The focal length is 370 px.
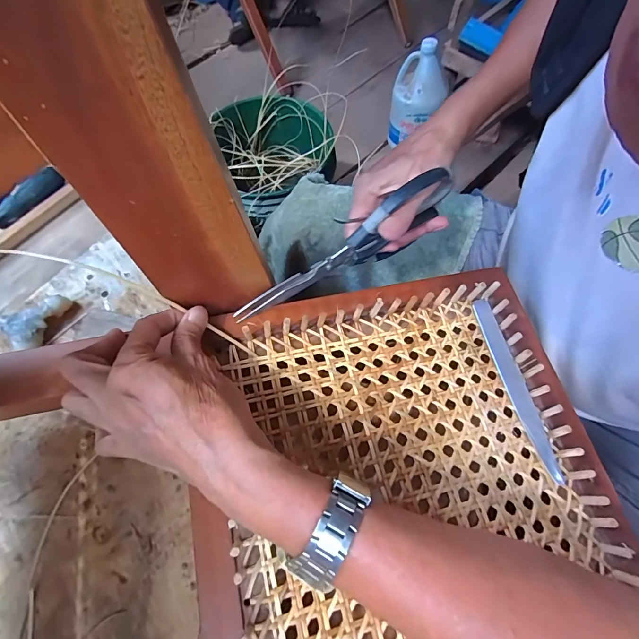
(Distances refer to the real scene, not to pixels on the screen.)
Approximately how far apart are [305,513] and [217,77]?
182.5 centimetres

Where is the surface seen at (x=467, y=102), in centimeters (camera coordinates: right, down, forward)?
(12.9, -19.0, 32.2)

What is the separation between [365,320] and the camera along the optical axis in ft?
1.022

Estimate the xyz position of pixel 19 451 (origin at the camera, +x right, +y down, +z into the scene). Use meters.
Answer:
(-0.273, 0.120, 0.336)

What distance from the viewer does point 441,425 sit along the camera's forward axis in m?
0.281

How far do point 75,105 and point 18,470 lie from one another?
33.8 centimetres

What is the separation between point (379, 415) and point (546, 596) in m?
0.137

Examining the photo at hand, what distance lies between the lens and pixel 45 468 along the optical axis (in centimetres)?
33.0

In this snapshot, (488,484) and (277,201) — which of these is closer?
(488,484)

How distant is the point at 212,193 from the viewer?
0.194 m

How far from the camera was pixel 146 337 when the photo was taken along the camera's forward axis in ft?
0.790

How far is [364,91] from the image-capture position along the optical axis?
4.599 ft

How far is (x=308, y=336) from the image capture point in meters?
0.303

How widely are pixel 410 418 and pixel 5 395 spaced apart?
0.972 feet

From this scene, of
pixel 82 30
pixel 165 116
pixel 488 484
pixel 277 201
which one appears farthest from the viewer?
pixel 277 201

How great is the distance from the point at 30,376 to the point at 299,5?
1936 mm

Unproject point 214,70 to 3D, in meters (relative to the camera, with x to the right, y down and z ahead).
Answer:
(-0.441, -1.045, 1.545)

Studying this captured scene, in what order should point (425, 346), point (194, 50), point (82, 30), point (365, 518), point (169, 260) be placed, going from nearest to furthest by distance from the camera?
point (82, 30) → point (365, 518) → point (169, 260) → point (425, 346) → point (194, 50)

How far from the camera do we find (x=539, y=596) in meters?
0.167

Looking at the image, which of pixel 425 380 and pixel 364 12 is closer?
pixel 425 380

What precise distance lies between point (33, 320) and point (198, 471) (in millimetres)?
295

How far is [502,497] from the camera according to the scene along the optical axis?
10.26 inches

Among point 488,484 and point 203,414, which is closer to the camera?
point 203,414
